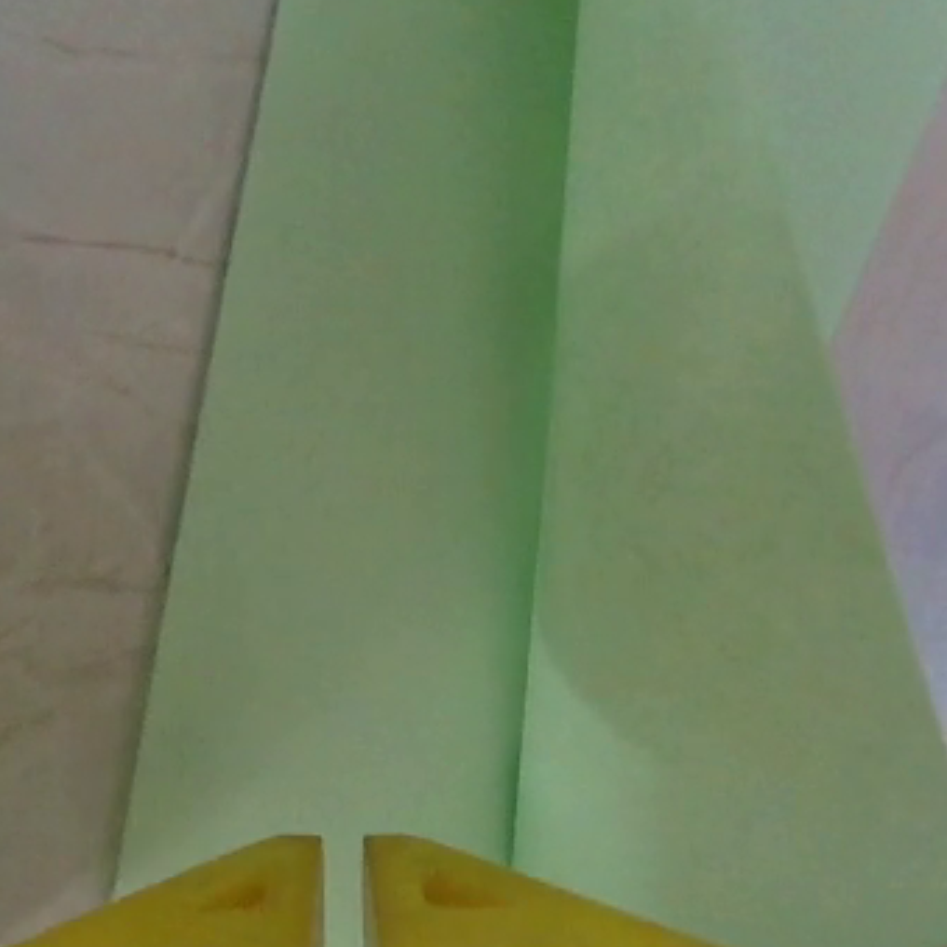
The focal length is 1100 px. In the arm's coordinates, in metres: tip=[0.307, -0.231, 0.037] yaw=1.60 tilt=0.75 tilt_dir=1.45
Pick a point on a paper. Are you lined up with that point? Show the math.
Paper: pixel (546, 364)
Where the gripper would land if lowered straight down: (217, 780)
Error right in the image ≈ 0.043 m
Error up in the image ≈ 0.030 m
Image right, in the arm's axes = (cos(yaw), sin(yaw)) = (cos(1.60), sin(1.60)) = (-0.029, 1.000)
Image up, in the arm's axes = (-sin(yaw), cos(yaw)) = (-1.000, -0.029)
Move = error right · image right + error up · image up = 0.043 · (-0.029, 1.000) + 0.030 · (-1.000, -0.029) = (-0.031, 0.042) m
New position = tip + move = (0.307, -0.231) + (-0.031, 0.042) = (0.276, -0.189) m
Length of the move = √((-0.031)² + 0.042²) = 0.052 m
Lined up (within 0.02 m)? 0.052 ≥ 0.02, so no
